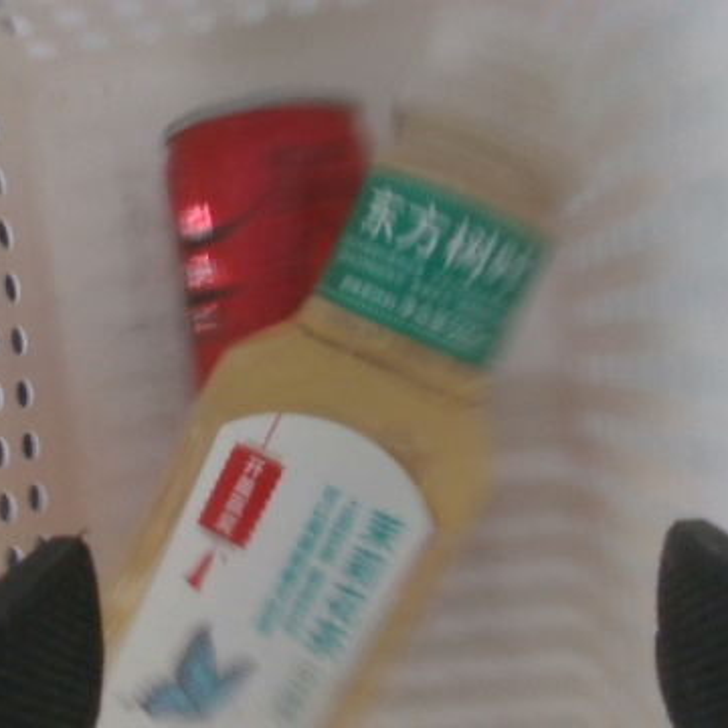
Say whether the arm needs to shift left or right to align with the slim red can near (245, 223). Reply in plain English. For alignment with the slim red can near (245, 223), the direction of travel is left.
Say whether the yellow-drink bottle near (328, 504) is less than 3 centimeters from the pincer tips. No
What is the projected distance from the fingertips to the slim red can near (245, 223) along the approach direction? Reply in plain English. Along the tool axis, the slim red can near (245, 223) sits beyond the tool tip by 13.3 centimeters.
